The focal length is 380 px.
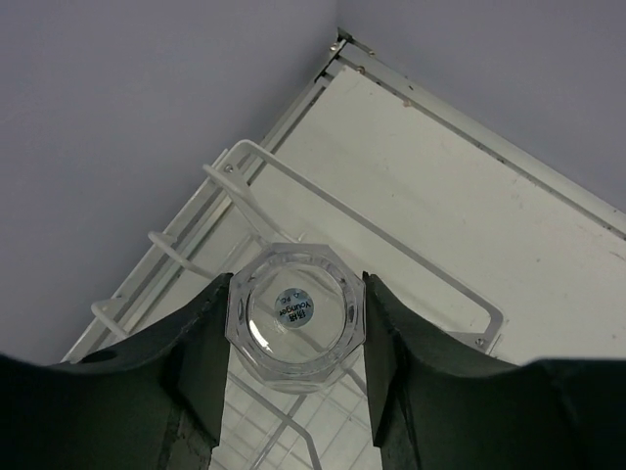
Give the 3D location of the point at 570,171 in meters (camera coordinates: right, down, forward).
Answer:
(0.287, -0.075, 0.430)

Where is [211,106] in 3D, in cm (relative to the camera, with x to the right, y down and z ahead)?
(-10.3, -12.6, 36.3)

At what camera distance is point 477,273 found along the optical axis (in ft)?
1.35

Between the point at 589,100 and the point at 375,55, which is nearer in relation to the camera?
the point at 589,100

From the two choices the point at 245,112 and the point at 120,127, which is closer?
the point at 120,127

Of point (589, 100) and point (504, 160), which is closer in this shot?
point (589, 100)

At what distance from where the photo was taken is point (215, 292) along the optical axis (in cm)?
13.1

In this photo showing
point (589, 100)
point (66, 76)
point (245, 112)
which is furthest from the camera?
point (245, 112)

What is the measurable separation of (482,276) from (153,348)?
15.52 inches

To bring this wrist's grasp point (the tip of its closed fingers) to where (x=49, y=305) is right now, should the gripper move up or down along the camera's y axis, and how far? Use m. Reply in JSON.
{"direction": "down", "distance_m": 0.034}

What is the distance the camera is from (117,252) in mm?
371

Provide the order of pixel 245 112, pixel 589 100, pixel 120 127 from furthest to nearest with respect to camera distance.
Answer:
pixel 245 112, pixel 589 100, pixel 120 127

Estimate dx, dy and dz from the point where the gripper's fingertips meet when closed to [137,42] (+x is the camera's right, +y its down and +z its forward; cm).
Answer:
(-11.1, -15.2, 9.9)

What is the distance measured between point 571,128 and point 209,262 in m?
0.40

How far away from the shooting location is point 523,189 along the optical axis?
16.85 inches

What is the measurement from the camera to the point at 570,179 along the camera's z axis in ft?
1.44

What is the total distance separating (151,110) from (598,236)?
1.526 ft

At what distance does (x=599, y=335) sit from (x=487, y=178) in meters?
0.20

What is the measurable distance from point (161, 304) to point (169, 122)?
0.20 meters

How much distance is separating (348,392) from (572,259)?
0.922 feet

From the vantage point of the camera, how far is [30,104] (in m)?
0.21

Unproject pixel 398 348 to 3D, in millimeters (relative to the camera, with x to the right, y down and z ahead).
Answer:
(17, 23, 80)

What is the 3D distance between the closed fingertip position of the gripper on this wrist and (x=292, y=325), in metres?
0.03

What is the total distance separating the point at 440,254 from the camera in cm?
41.8

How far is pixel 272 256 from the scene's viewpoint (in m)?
0.13

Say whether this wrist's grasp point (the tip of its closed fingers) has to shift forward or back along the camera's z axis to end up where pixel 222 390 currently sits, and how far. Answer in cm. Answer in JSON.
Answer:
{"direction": "back", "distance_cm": 2.2}

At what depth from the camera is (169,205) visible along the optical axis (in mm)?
400
